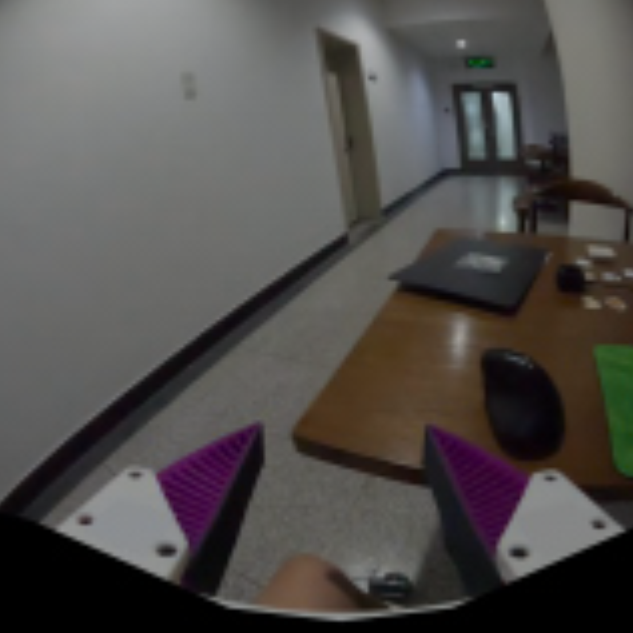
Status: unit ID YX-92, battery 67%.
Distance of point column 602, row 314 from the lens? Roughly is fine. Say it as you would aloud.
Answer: Sixteen inches
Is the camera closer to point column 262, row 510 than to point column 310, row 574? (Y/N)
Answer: N
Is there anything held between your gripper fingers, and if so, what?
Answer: No, nothing is held.
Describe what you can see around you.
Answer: I'm in a corridor with white walls, a dark baseboard and a speckled floor, with a doorway on the left and glass double doors under a green sign at the far end. To the right is a brown wooden table with a black computer mouse, a flat dark item like a closed laptop, something green at the edge and some small items further back. My two purple-lined gripper fingers are open in the foreground, and part of a person's leg shows below them.
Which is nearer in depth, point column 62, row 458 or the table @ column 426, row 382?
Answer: The table @ column 426, row 382
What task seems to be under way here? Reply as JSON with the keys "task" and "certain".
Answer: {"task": "possibly handling or tidying items on a wooden table", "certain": false}
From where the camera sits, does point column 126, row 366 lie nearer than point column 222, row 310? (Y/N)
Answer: Y
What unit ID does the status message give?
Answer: YX-92
